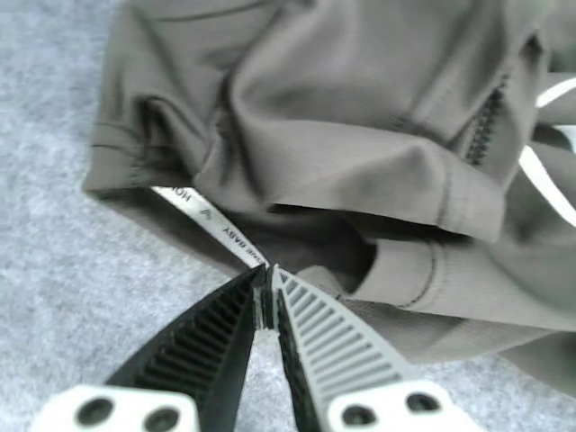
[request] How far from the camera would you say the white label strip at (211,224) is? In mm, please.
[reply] 174 mm
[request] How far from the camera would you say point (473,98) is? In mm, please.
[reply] 134 mm
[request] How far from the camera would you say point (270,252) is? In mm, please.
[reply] 171 mm
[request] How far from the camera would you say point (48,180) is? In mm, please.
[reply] 173 mm
